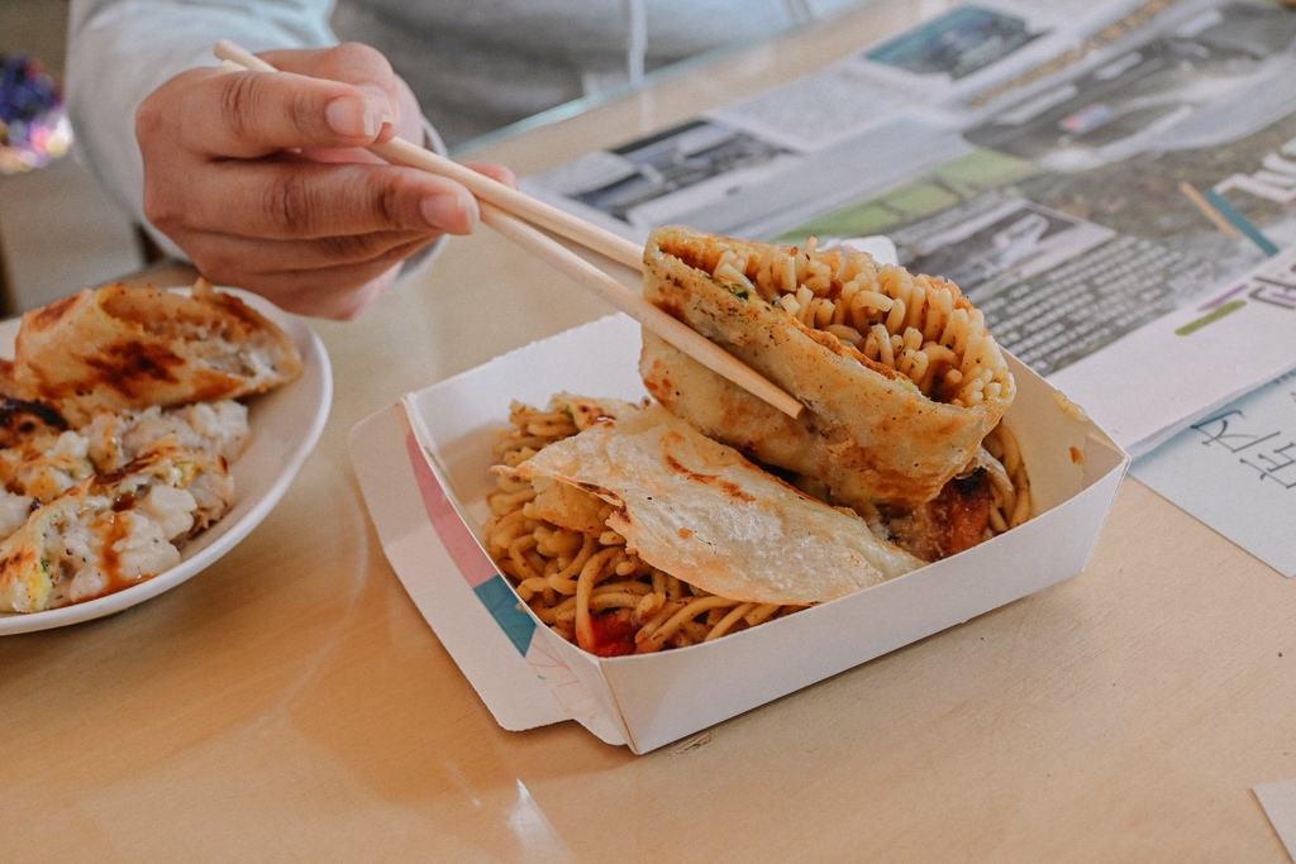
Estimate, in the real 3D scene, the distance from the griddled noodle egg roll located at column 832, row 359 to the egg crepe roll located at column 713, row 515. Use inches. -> 1.8 inches
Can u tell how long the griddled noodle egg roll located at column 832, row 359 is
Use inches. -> 3.5 inches
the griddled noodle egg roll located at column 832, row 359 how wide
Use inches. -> 2.1 inches
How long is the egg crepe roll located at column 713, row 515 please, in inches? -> 3.9 inches
